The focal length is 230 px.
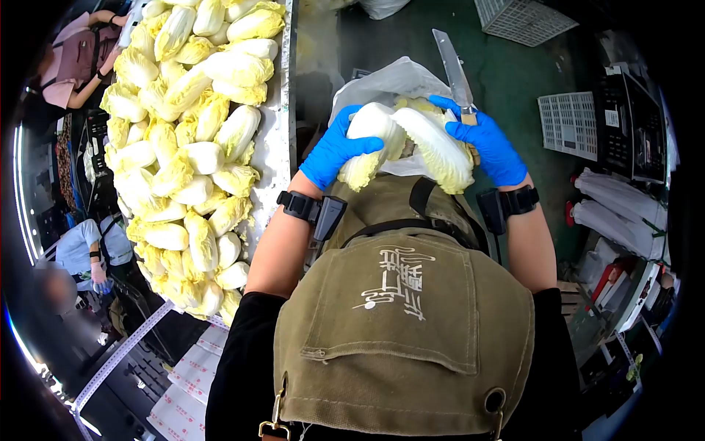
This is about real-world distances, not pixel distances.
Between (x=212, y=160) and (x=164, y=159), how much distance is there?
15.7 centimetres

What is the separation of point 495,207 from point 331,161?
24.8cm

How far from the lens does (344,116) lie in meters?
0.319

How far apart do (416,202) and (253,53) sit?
437 millimetres

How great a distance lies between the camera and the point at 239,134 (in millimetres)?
443

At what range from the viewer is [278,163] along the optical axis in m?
0.499

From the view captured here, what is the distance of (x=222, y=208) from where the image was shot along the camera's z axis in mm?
509

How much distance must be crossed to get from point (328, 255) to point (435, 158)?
0.598ft

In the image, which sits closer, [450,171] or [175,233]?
[450,171]

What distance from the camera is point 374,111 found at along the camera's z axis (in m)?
0.284

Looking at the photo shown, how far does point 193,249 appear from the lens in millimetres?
501

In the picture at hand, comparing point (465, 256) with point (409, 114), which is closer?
point (465, 256)

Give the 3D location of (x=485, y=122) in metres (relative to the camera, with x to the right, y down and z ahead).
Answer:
(0.207, -0.142, 0.253)

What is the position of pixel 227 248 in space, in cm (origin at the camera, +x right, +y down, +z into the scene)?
(-31.8, 7.6, 57.1)

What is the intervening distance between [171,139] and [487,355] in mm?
685

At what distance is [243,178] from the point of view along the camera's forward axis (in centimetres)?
47.5

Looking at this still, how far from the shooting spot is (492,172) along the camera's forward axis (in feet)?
0.893

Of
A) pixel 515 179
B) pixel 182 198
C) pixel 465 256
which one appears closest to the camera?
pixel 465 256

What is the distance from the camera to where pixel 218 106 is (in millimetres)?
414

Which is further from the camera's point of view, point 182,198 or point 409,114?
point 182,198

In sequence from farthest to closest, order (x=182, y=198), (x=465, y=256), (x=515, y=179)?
(x=182, y=198), (x=515, y=179), (x=465, y=256)

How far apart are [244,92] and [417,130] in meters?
0.377

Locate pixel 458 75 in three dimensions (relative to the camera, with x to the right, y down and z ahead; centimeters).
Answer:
(15.5, -19.4, 22.4)
